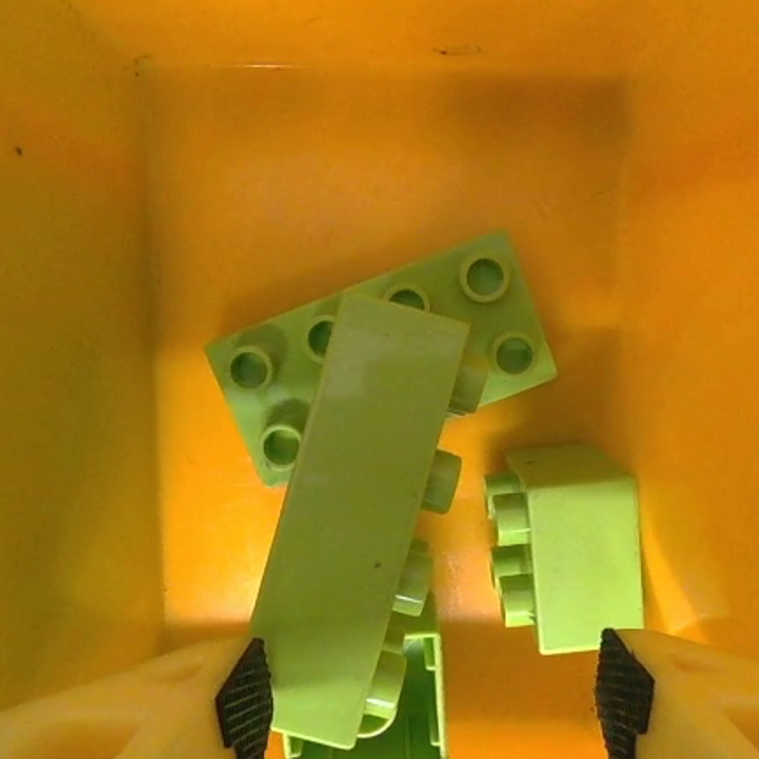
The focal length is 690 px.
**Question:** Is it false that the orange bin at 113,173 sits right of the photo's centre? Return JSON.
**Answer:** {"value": "yes"}

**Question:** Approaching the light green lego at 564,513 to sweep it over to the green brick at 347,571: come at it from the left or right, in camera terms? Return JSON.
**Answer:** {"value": "right"}

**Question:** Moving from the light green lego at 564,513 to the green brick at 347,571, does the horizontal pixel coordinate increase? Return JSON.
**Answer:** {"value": "no"}

